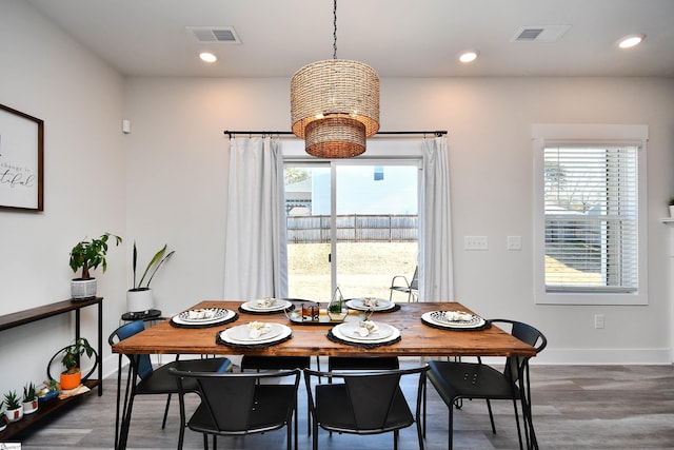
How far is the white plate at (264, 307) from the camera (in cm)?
201.7
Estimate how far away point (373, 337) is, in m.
1.461
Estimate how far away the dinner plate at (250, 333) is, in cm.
145.2
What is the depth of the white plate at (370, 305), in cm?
205.0
